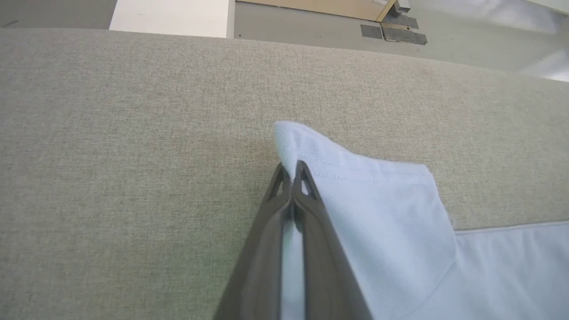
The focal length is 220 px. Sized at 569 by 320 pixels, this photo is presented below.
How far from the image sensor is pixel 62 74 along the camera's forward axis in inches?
5.79

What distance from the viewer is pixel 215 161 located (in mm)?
145

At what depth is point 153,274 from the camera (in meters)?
0.122

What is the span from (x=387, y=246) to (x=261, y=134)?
117 millimetres

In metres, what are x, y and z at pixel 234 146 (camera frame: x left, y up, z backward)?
(0.034, 0.004, -0.150)

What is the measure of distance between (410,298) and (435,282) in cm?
2.3

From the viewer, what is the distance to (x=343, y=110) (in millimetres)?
173

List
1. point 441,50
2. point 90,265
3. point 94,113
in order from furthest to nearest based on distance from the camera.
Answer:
point 441,50
point 94,113
point 90,265

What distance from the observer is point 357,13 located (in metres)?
0.691

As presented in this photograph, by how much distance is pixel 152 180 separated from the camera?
5.33 inches

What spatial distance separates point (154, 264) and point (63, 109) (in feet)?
0.397

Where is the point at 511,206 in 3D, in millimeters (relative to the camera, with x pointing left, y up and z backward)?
(-194, -46, -174)

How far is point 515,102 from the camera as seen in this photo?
220 mm

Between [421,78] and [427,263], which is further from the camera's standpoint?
[421,78]

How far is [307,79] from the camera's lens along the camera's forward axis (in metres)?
0.178

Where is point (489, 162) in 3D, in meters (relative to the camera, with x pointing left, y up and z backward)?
(-0.182, -0.010, -0.184)

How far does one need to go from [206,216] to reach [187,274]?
3.4 cm

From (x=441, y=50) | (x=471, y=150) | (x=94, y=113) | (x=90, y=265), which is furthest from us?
(x=441, y=50)

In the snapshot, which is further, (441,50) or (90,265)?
(441,50)

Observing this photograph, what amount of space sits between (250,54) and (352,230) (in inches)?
6.11

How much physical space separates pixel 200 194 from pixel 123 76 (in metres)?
0.104

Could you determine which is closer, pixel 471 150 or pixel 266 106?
pixel 266 106

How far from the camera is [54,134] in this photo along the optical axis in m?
0.134
